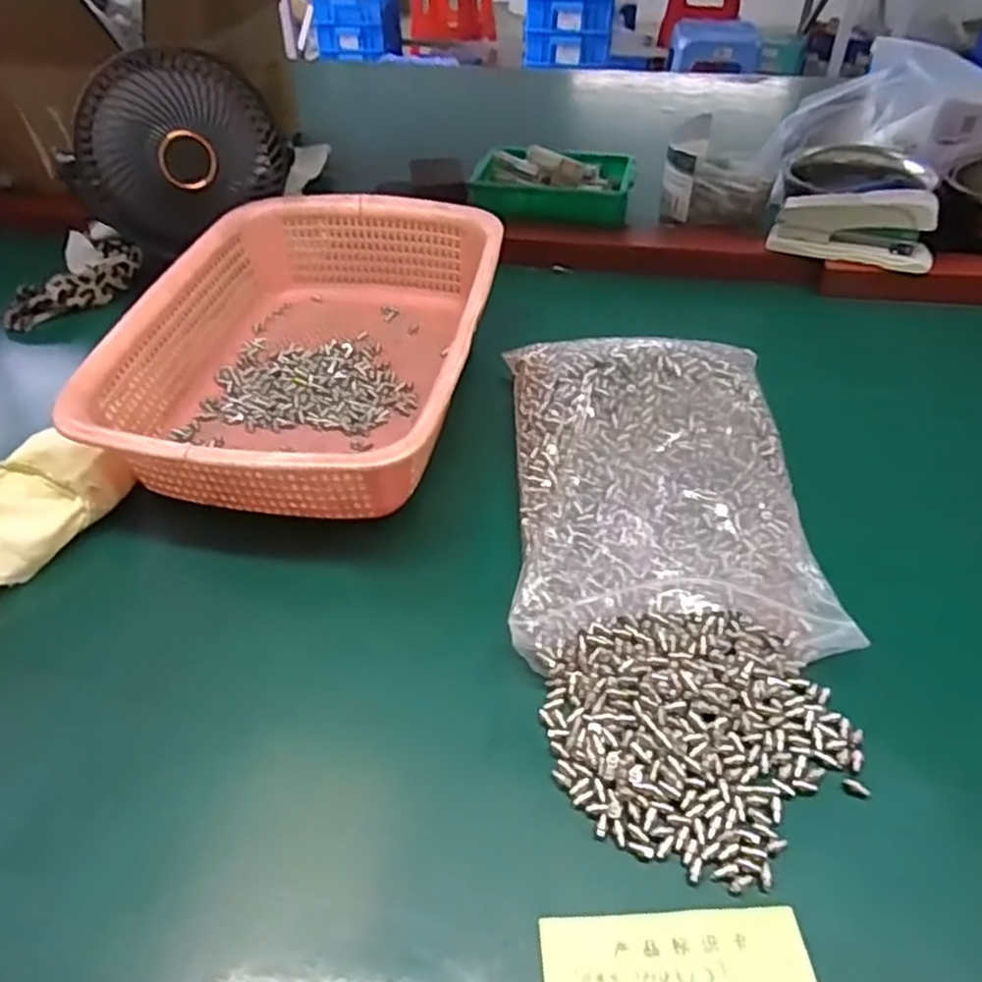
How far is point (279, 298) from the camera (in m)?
0.47
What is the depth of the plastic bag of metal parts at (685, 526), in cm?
42.1
